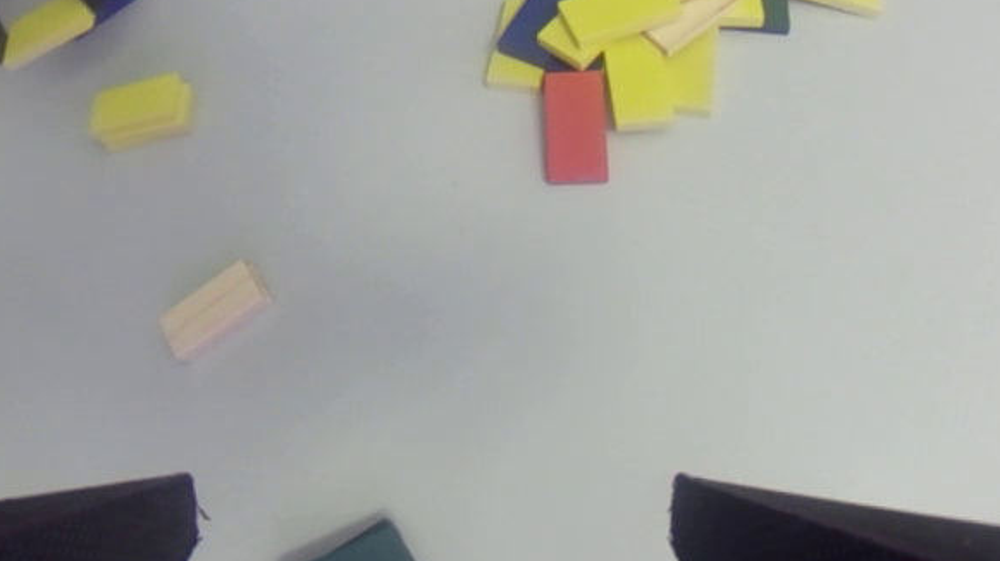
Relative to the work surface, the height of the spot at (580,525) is 0.0 centimetres.
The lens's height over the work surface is 24.8 centimetres.
